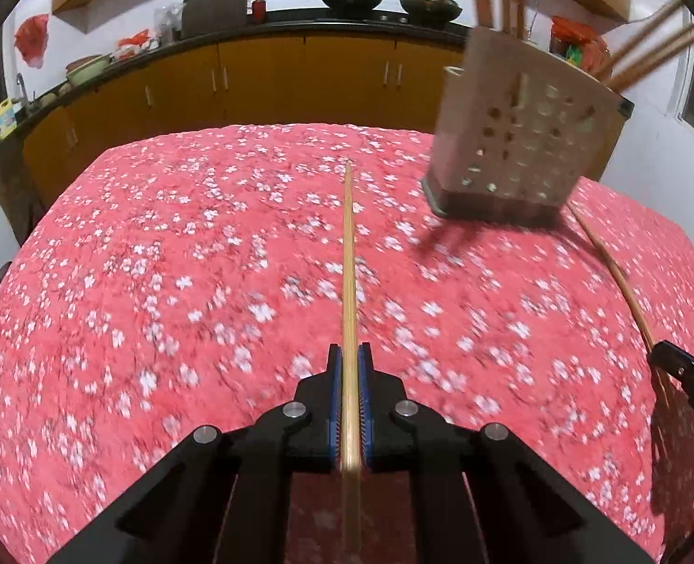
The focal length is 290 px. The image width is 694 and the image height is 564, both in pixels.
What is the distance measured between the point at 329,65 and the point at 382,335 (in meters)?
1.24

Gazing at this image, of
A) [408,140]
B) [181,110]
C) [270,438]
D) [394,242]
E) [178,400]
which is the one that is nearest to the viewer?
[270,438]

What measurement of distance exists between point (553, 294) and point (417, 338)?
11.2cm

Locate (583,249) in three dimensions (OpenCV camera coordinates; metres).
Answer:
(0.218, -0.030, 0.201)

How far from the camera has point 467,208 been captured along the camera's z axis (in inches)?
7.96

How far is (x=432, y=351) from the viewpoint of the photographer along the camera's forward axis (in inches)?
5.43

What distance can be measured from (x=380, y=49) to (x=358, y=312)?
48.82 inches

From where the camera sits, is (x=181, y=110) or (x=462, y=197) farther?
(x=181, y=110)

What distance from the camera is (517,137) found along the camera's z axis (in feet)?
0.49

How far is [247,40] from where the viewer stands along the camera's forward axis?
0.83 m

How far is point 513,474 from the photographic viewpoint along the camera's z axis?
50mm

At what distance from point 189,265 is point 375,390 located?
14.1cm

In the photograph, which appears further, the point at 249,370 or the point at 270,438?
the point at 249,370

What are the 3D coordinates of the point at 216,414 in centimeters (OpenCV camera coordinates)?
(-5.9, 6.0, 11.1)

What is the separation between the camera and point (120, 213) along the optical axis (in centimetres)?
19.6

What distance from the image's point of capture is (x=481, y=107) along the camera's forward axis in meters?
0.14

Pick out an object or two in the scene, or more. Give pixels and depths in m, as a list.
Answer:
- red flowered cloth (163, 280): 0.155 m
- holed holder (520, 139): 0.151 m

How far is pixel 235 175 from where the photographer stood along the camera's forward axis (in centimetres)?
23.0
